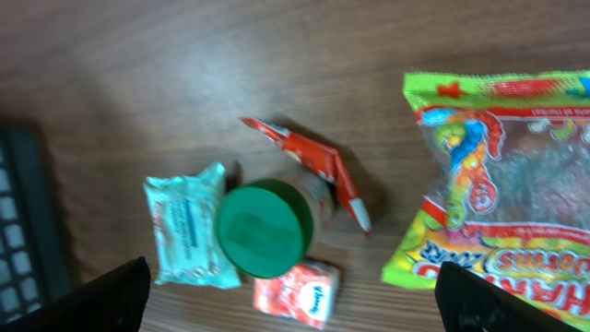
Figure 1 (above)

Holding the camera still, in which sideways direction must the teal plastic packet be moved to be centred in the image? right
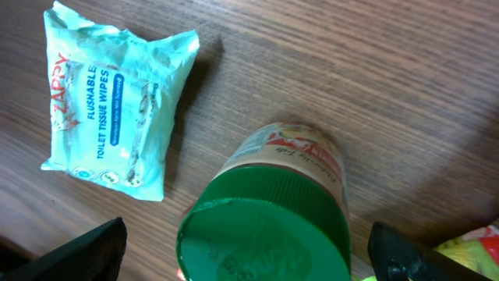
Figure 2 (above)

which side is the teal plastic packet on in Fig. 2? left
